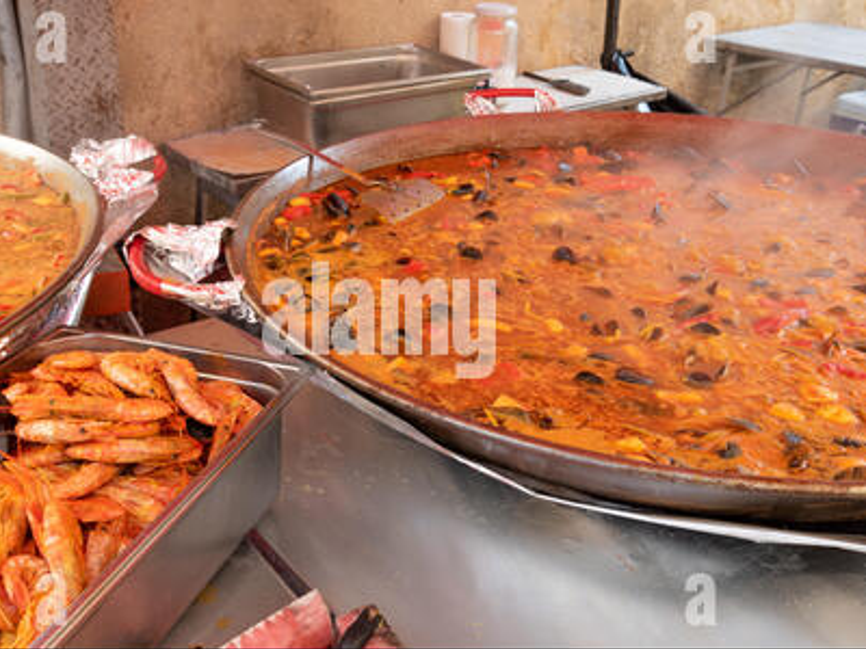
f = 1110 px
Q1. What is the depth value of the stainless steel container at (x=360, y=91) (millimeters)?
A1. 2081 mm or so.

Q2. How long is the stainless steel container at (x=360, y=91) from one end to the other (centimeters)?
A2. Looks like 45.2 cm.

